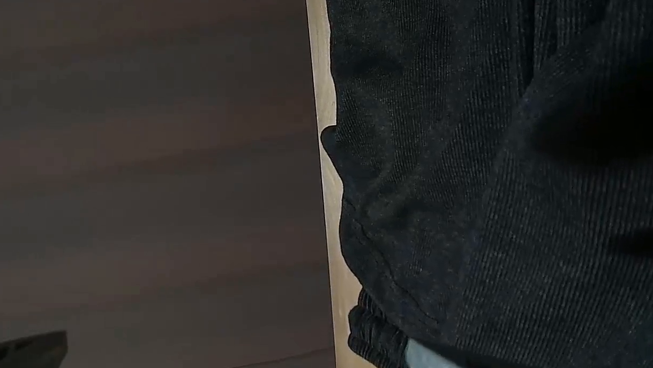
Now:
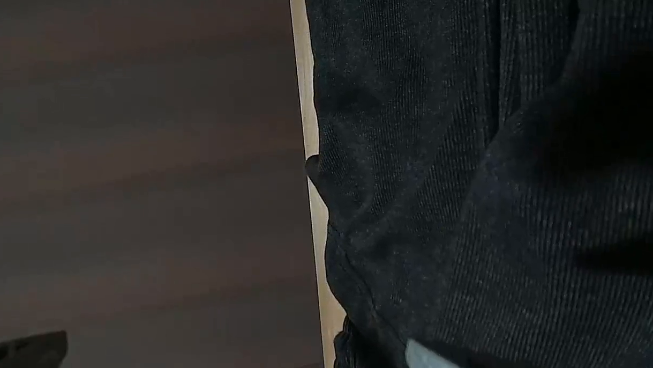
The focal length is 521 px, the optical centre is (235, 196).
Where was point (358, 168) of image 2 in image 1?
[376, 135]
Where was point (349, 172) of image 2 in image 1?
[367, 140]
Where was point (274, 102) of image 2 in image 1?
[282, 86]
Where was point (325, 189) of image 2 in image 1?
[341, 160]
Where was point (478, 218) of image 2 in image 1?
[514, 167]
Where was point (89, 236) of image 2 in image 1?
[95, 220]
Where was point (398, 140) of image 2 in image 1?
[421, 103]
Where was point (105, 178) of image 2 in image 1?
[112, 161]
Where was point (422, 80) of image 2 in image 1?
[446, 40]
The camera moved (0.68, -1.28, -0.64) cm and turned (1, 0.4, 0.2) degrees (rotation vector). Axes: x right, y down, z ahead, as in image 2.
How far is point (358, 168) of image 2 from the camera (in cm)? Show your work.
Same point in image 1: (376, 135)
Lens distortion: small
Corrected for the turn = (376, 135) rotated by (-1, -0.4, -0.2) degrees = (372, 144)
Parallax in y = 144 - 168 = -24 px
Pixels from centre = 144 - 196 = -52 px
Depth = (focal length * move down - pixels from centre * move ahead) / parallax = (521 * (-1.28) - (-52) * (-0.64)) / (-24) = (-666.88 - 33.28) / (-24) = -700.16 / (-24) = 29.2 cm
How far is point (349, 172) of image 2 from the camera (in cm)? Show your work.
Same point in image 1: (367, 140)
Lens distortion: small
Corrected for the turn = (367, 140) rotated by (-1, -0.4, -0.2) degrees = (363, 149)
Parallax in y = 149 - 172 = -23 px
Pixels from centre = 149 - 196 = -47 px
Depth = (focal length * move down - pixels from centre * move ahead) / parallax = (521 * (-1.28) - (-47) * (-0.64)) / (-23) = (-666.88 - 30.08) / (-23) = -696.96 / (-23) = 30.3 cm
